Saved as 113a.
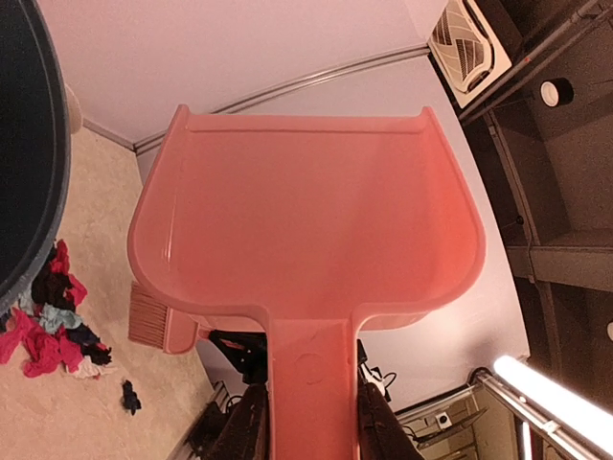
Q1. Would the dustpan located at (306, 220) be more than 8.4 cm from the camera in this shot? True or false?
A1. true

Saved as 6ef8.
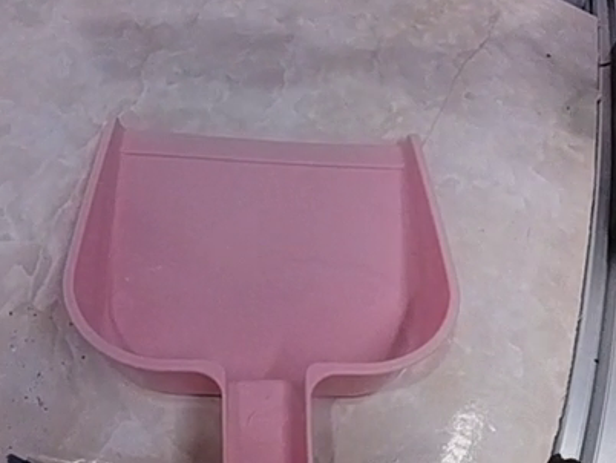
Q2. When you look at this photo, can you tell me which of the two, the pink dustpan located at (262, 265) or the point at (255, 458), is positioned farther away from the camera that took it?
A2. The pink dustpan located at (262, 265) sits farther back.

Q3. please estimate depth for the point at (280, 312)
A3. Close to 20.6 cm.

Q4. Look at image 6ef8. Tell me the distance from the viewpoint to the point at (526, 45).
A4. That's 33.1 cm.

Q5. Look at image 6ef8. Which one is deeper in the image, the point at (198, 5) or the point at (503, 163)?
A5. The point at (198, 5), I'd say.

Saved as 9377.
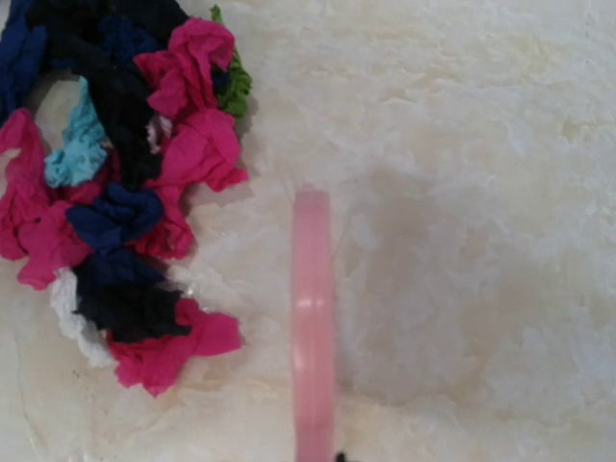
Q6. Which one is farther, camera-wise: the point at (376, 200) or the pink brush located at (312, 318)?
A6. My answer is the point at (376, 200).

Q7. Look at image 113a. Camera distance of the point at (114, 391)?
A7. Maybe 45.5 cm.

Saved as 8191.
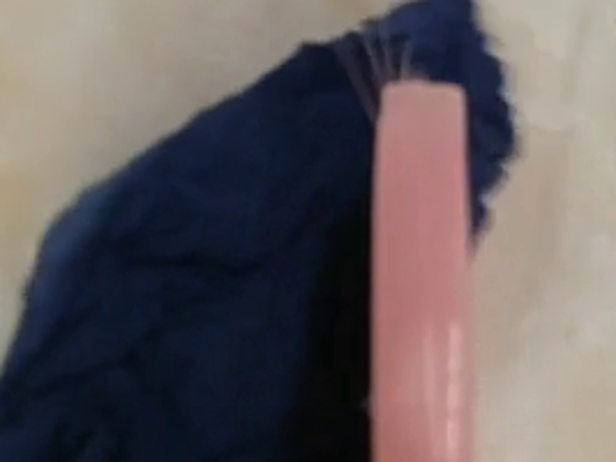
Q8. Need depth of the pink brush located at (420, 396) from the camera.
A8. Close to 10.8 cm.

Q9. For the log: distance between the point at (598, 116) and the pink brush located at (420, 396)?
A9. 17.5 cm or so.

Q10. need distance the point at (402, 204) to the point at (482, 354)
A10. My estimate is 13.3 cm.

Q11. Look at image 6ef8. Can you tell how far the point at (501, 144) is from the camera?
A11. About 27.2 cm.

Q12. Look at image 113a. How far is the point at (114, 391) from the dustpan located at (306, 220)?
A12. My estimate is 51.7 cm.

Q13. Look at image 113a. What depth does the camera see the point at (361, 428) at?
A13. The depth is 7.5 cm.

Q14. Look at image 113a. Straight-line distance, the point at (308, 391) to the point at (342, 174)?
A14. That's roughly 10.7 cm.

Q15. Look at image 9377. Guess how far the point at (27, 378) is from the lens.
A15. About 25.6 cm.

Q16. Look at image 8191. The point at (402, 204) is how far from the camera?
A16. Looks like 11.8 cm.

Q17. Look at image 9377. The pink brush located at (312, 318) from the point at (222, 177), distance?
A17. About 18.4 cm, straight-line.

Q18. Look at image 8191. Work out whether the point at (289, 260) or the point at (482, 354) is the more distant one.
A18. The point at (482, 354) is more distant.

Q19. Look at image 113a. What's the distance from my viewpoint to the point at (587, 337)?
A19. The depth is 251.4 cm.

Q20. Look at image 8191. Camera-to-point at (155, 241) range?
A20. Maybe 18.6 cm.

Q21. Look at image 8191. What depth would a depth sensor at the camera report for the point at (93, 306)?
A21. Roughly 18.5 cm.

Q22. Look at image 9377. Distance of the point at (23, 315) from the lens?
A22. It's 26.8 cm away.

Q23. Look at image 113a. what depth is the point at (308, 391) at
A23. Its depth is about 8.5 cm.

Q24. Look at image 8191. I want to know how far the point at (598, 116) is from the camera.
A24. The depth is 26.8 cm.

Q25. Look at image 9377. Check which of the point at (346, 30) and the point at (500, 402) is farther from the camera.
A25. The point at (346, 30) is farther.

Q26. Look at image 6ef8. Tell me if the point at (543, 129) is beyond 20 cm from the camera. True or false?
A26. true

